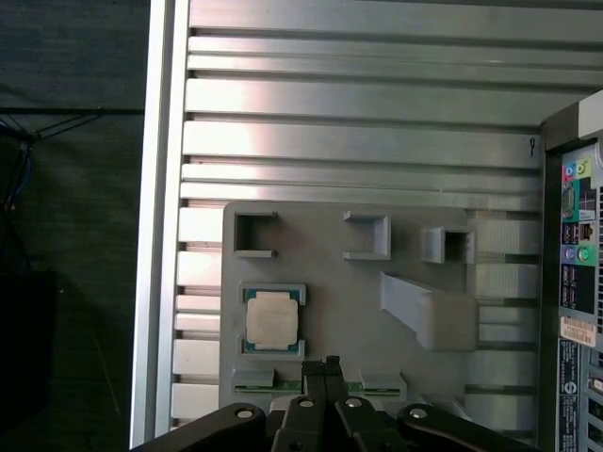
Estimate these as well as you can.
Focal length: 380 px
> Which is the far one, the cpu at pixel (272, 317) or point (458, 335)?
The cpu at pixel (272, 317)
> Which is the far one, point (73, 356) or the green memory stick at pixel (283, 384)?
Point (73, 356)
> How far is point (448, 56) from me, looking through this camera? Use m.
0.34 m
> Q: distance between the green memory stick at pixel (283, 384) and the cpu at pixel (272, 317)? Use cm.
6 cm
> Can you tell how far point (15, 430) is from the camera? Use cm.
118 cm
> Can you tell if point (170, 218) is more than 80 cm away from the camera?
No
